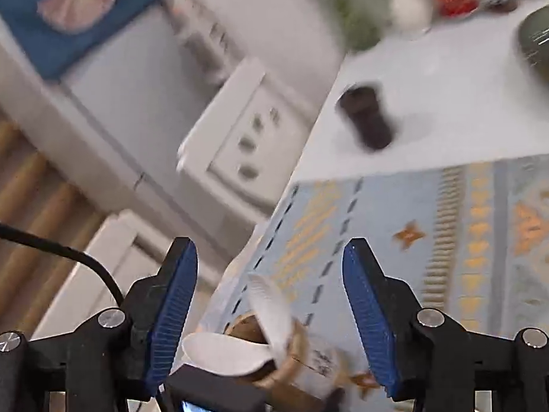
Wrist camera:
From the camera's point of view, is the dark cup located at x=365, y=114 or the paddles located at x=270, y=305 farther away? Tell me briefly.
It would be the dark cup.
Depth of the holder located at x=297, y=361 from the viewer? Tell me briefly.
Estimated at 0.269 meters.
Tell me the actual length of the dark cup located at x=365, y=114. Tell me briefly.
I'd guess 0.116 meters.
